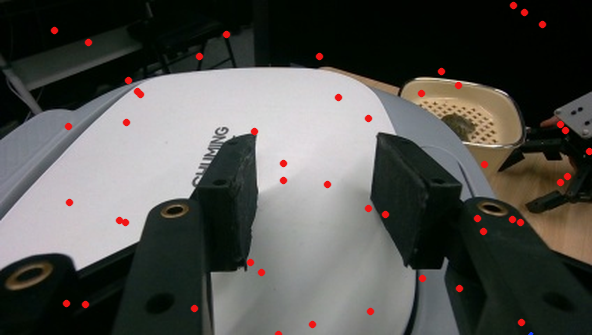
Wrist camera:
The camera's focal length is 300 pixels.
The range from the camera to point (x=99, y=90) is 1.98 m.
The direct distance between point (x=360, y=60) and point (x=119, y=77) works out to 1.63 m.
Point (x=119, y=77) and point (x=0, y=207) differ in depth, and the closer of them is point (x=0, y=207).
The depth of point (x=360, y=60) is 1.38 m.
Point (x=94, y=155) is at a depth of 0.13 m.
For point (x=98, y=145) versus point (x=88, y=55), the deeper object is point (x=88, y=55).
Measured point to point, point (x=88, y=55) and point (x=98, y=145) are 1.92 m apart.
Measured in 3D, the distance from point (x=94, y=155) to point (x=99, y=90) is 2.26 m.
